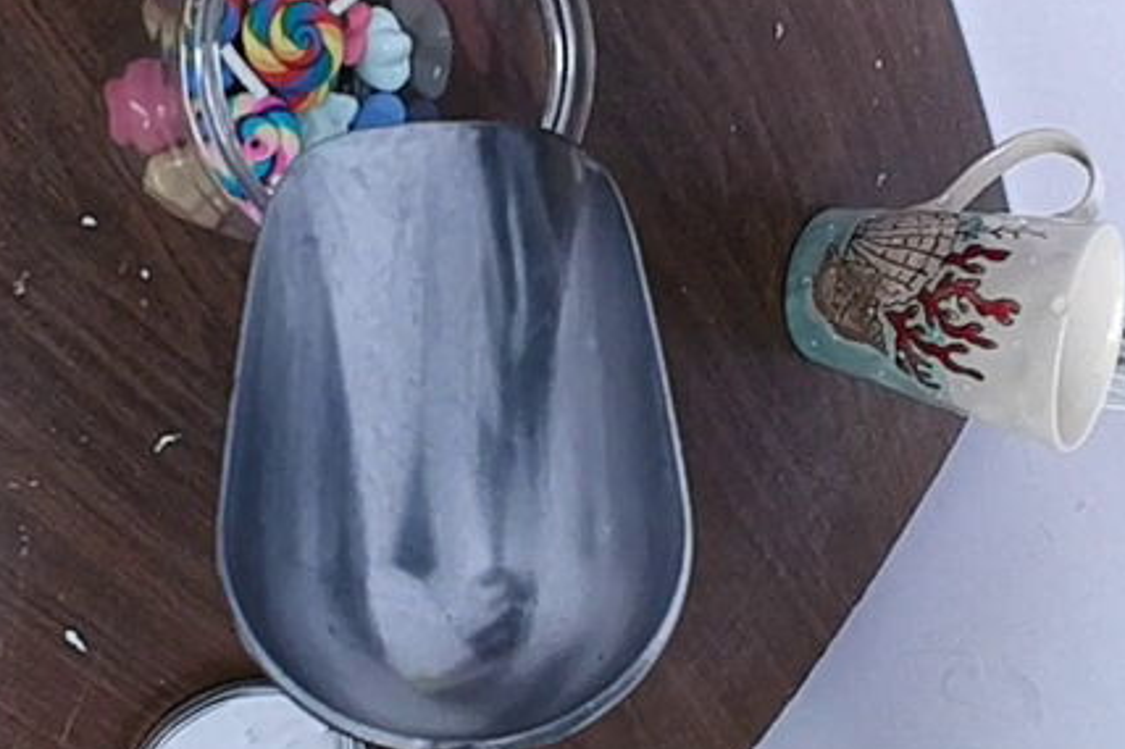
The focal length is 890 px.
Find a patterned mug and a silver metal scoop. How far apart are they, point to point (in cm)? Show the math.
Patterned mug: at (987, 316), depth ≈ 29.4 cm
Silver metal scoop: at (453, 521), depth ≈ 9.5 cm
Gap across the image ≈ 20.4 cm
Depth gap = 29.4 - 9.5 = 19.9 cm
Distance = √(gap across the image² + depth gap²) = √(20.4² + 19.9²) = 28.5 cm
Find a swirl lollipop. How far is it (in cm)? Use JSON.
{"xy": [290, 32], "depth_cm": 20.9}
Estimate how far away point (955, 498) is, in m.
0.556
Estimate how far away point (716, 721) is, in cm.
42.8
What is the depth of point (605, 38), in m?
0.308
